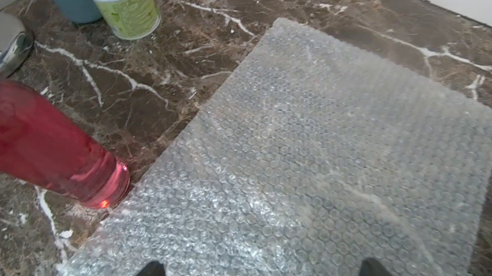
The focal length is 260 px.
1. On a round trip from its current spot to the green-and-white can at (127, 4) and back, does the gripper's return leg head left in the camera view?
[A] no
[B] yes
[A]
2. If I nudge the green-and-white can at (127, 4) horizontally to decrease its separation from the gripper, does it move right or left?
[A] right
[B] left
[A]
